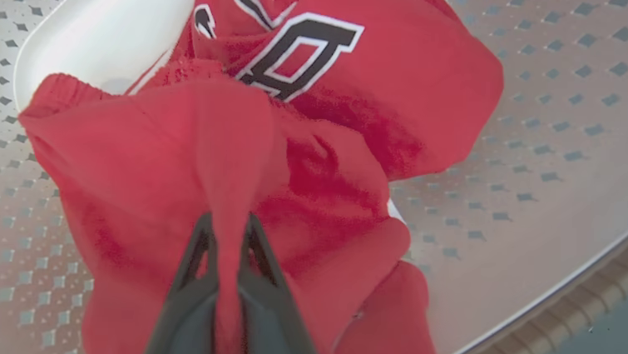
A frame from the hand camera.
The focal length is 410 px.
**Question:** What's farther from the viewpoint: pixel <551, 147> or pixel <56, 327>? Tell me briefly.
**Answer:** That would be pixel <551, 147>.

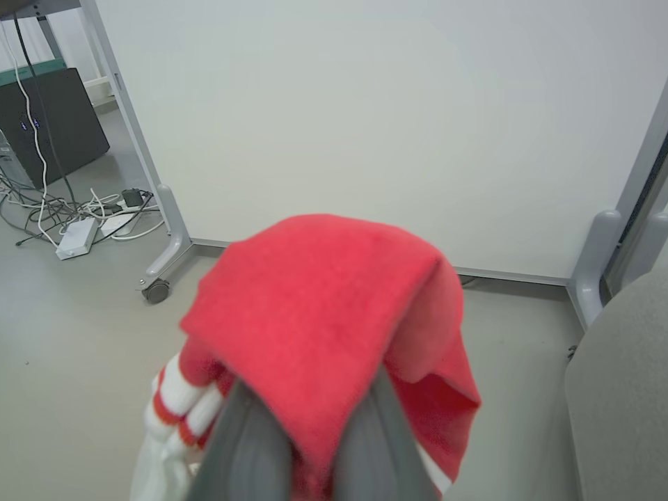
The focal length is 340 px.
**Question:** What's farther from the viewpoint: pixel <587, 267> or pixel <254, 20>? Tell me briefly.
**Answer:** That would be pixel <587, 267>.

